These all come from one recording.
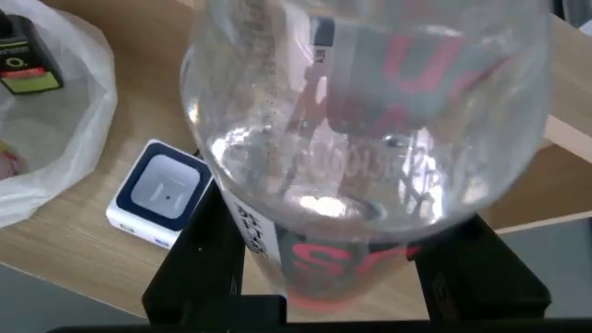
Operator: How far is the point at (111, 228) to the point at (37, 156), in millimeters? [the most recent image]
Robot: 122 millimetres
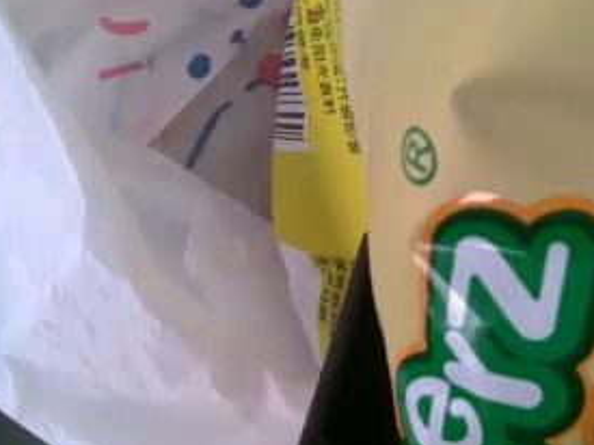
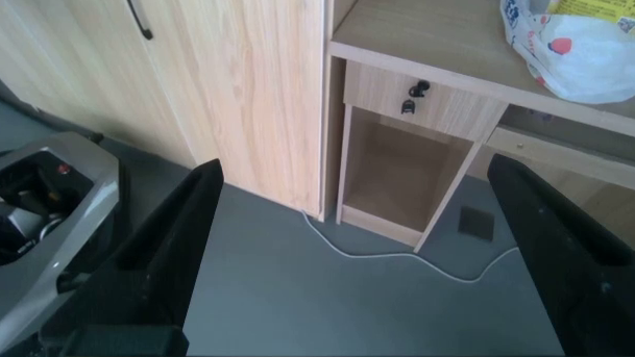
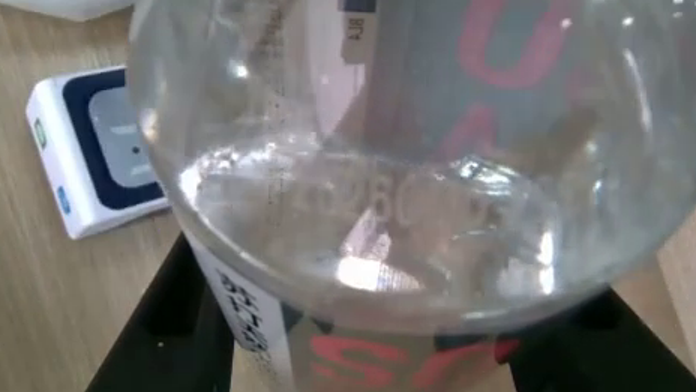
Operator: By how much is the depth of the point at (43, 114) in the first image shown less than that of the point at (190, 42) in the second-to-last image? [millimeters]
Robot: 332 millimetres
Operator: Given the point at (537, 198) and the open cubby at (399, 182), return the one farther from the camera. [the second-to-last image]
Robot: the open cubby at (399, 182)
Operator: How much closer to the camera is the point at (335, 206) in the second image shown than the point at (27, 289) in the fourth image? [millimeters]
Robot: 165 millimetres
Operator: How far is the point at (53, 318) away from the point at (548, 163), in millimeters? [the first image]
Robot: 1244 millimetres
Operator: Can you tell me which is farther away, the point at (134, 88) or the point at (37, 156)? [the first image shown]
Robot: the point at (134, 88)
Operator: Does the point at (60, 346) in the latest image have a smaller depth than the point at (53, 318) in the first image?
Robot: yes
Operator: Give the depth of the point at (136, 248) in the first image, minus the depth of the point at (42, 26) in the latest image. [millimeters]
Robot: 49 millimetres
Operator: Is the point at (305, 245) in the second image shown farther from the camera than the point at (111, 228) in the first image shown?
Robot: no
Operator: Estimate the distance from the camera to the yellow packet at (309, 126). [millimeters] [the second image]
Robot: 119 millimetres
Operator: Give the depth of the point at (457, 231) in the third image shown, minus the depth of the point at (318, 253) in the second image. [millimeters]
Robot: 1005 millimetres
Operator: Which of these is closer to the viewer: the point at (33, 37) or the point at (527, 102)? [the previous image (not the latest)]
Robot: the point at (527, 102)
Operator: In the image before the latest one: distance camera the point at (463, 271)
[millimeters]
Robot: 1058 millimetres
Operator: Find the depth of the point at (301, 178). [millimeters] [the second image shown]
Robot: 125 millimetres
